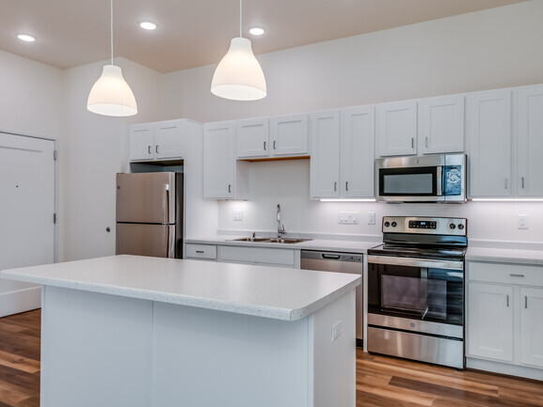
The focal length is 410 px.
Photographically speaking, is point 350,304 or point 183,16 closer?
point 350,304

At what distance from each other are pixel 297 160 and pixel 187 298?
2865mm

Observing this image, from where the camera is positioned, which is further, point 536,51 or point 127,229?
point 127,229

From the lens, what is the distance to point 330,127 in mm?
3835

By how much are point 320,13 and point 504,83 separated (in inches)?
67.5

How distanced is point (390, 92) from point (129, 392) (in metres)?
3.35

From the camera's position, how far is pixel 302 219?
434 cm

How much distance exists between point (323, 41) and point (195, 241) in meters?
2.50

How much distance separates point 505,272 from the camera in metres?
2.95

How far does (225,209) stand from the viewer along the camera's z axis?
191 inches

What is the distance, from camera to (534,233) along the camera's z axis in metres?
3.33

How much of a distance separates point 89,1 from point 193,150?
166 centimetres

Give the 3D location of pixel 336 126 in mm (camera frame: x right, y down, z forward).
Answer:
(611, -726, 3808)

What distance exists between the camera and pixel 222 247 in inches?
163

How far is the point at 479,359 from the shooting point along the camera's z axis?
306cm

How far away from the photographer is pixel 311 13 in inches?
143

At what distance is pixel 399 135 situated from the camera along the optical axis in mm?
3532

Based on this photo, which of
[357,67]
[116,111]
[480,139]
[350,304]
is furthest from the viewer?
[357,67]

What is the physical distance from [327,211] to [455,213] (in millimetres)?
1223

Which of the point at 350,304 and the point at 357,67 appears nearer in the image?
the point at 350,304

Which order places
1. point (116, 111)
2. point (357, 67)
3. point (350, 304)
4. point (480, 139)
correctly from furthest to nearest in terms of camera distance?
1. point (357, 67)
2. point (480, 139)
3. point (116, 111)
4. point (350, 304)

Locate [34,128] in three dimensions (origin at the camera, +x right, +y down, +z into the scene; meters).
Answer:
(-2.84, -0.90, 4.88)

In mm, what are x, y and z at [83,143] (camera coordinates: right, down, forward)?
(-2308, -739, 4992)
